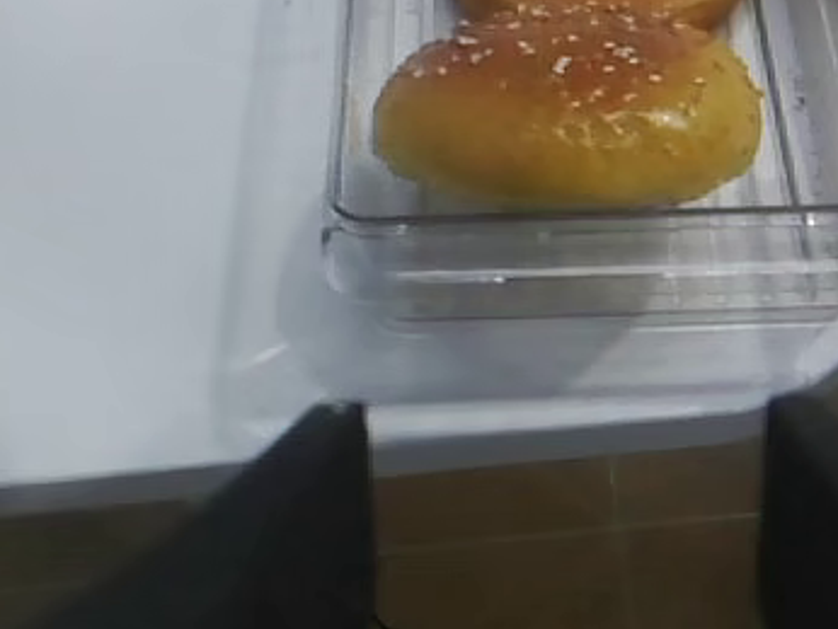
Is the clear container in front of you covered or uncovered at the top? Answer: The clear container is uncovered at the top.
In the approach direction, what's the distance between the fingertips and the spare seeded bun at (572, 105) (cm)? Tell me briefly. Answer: About 14.4 cm.
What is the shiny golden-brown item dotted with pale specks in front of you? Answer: It is a bread bun topped with seeds.
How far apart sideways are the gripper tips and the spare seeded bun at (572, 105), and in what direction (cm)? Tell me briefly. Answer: Best guess: 0.4 cm to the right.
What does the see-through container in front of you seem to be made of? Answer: Clear plastic
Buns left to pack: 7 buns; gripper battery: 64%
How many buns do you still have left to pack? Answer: You have 7 buns left to pack.
